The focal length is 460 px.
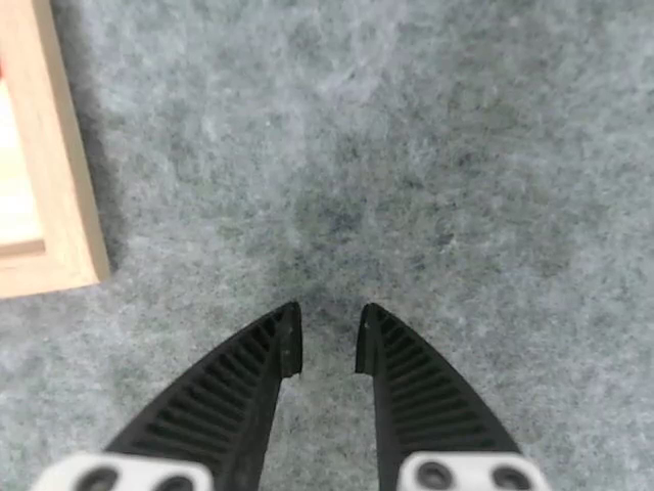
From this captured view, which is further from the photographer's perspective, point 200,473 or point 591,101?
point 591,101

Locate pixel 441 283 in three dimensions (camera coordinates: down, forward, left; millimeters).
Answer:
(11, 128, -29)

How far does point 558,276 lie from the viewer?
129 millimetres

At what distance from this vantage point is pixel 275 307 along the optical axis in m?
0.126

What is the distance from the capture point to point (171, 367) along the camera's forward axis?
12.8 centimetres

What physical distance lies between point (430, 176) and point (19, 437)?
0.441ft

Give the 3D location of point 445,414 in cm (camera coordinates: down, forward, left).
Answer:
(3.3, 9.0, -2.1)

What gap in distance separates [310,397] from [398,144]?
7.4 centimetres

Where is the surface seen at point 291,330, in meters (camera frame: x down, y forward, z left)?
(0.021, 0.112, 0.011)

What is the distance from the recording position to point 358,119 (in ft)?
0.389

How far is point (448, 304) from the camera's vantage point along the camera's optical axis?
0.422 feet

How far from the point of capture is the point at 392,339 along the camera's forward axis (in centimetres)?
11.3

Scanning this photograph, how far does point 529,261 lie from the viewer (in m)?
0.128

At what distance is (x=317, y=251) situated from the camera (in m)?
0.124

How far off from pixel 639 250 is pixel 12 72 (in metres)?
0.165

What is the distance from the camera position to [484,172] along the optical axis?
0.404 ft

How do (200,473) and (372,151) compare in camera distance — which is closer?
(200,473)

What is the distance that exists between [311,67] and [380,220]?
0.140ft

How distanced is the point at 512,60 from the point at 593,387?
3.75 inches

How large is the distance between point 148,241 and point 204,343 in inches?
1.23

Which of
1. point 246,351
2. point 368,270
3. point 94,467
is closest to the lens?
point 94,467

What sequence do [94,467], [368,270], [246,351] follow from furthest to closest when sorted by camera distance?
[368,270], [246,351], [94,467]

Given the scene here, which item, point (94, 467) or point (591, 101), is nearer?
point (94, 467)
